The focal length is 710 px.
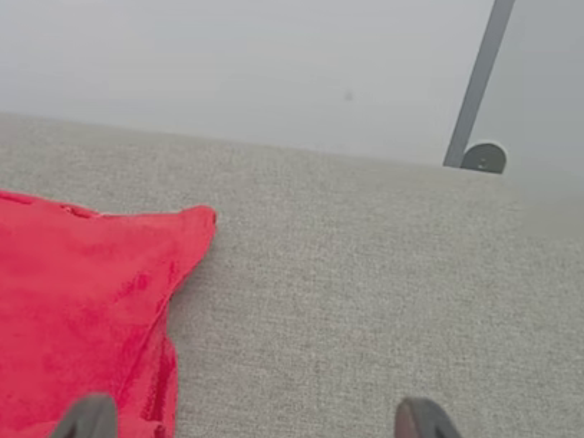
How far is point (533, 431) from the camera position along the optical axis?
297 mm

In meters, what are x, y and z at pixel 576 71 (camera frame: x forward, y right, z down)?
(0.741, 0.281, -0.145)

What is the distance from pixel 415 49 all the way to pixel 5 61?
358 mm

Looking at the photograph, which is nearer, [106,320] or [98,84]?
[106,320]

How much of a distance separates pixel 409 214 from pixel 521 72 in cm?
39.2

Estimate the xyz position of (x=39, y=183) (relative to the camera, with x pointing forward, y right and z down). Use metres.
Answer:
(0.385, -0.139, -0.019)

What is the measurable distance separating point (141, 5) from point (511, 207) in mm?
351

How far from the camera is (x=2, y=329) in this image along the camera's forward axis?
0.936 ft

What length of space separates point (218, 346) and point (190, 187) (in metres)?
0.12

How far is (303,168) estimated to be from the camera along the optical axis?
1.447ft

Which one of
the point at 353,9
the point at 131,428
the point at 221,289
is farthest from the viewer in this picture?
the point at 353,9

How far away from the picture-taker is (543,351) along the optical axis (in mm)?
337

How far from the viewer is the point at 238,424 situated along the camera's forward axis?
0.902ft

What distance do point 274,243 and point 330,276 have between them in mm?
36

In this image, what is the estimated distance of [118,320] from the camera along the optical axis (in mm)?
290

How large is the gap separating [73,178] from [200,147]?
8.6 cm

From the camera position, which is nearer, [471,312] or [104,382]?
[104,382]

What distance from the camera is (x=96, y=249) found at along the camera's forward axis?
12.56 inches

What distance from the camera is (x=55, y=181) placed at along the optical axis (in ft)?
1.27

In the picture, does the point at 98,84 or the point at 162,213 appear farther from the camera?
the point at 98,84

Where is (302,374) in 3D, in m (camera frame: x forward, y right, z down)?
(0.301, 0.004, 0.067)

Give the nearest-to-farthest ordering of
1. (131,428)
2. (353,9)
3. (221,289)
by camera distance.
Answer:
(131,428)
(221,289)
(353,9)

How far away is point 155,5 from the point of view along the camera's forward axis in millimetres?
605
